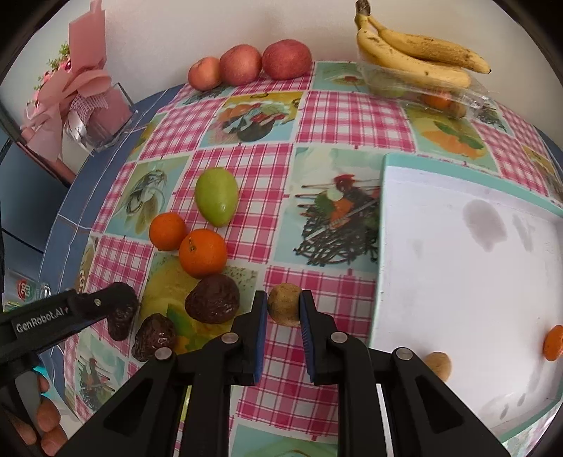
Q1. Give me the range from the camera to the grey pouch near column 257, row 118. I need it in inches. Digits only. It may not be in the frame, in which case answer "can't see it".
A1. can't see it

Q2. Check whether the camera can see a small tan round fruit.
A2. Yes

